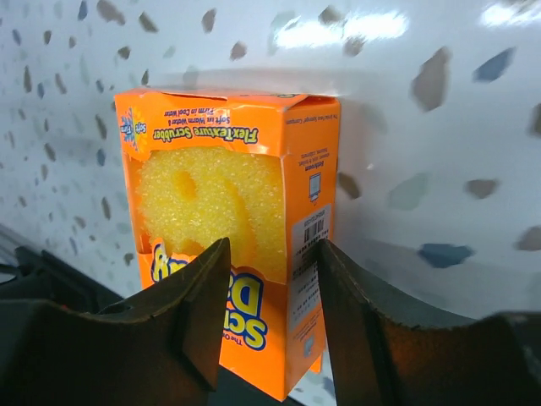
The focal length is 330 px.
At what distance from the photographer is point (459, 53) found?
110mm

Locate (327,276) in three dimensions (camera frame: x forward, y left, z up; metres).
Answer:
(0.116, -0.018, -0.024)

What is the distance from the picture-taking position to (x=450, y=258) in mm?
131

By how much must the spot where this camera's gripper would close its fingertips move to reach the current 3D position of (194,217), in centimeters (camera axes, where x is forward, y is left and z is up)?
(0.4, 3.7, 1.3)

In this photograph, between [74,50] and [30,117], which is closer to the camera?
[74,50]

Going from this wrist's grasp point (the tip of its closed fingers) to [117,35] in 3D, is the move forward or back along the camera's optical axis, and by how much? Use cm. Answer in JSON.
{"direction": "forward", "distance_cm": 6.1}

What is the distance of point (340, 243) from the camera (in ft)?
0.519

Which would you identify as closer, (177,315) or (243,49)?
(177,315)

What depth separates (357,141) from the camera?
139 millimetres

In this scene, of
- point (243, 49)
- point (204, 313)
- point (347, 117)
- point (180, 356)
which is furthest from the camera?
point (243, 49)

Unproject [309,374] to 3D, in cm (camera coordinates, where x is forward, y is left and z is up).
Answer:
(19.5, -1.9, -9.8)

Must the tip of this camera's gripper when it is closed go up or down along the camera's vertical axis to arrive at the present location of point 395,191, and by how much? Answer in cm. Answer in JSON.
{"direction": "up", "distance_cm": 2.5}

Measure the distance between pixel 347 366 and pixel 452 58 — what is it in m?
0.104

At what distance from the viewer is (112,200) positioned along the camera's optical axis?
0.899 feet

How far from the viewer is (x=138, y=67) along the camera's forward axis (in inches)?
8.19

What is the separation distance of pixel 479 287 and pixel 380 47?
0.324ft

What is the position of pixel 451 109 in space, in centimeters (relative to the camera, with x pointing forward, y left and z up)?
(11.6, -6.2, 3.5)

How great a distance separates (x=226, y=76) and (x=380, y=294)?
134mm

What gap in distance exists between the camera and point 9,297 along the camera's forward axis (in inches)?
13.93

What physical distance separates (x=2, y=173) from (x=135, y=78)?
13.41 inches

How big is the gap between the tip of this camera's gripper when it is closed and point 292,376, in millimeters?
61

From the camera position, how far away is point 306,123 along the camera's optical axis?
122mm

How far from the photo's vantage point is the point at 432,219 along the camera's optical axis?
0.428ft

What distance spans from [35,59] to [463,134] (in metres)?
0.338

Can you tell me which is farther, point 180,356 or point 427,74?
point 427,74

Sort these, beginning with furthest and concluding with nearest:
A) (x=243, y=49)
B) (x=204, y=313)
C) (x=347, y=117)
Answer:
(x=243, y=49) → (x=347, y=117) → (x=204, y=313)
